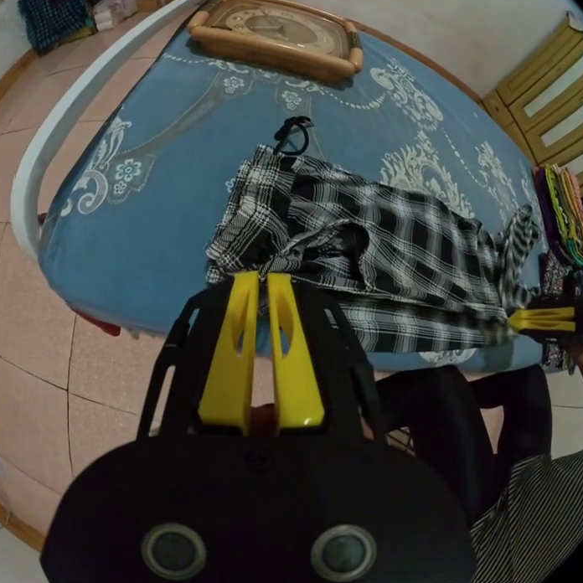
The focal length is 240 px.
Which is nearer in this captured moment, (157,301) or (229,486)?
(229,486)

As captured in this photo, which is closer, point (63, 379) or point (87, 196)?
point (87, 196)

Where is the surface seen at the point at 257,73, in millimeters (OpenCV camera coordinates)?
(-57, -488, 387)

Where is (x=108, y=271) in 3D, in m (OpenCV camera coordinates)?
(-0.257, -0.027, 0.268)

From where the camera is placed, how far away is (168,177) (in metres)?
0.31

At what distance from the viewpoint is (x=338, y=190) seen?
366 millimetres

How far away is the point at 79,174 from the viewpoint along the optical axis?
253mm

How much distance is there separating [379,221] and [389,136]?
0.28 meters

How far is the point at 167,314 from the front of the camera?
0.30 m

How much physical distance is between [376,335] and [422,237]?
0.710ft

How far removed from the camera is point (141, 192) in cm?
29.1

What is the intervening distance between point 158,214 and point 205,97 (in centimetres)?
27.2

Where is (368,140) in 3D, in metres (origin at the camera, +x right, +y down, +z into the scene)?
(0.178, -0.326, 0.445)

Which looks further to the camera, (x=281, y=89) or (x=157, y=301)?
(x=281, y=89)

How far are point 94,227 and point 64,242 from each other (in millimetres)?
54

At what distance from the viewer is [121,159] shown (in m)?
0.28

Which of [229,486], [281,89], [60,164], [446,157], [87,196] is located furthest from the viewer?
[60,164]

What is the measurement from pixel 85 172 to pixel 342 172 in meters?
0.45

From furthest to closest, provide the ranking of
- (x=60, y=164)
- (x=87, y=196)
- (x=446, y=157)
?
1. (x=60, y=164)
2. (x=446, y=157)
3. (x=87, y=196)

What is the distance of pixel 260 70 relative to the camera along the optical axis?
391mm

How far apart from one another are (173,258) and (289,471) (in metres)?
0.31

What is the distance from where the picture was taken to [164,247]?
0.30 meters

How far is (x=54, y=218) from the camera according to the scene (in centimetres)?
22.5
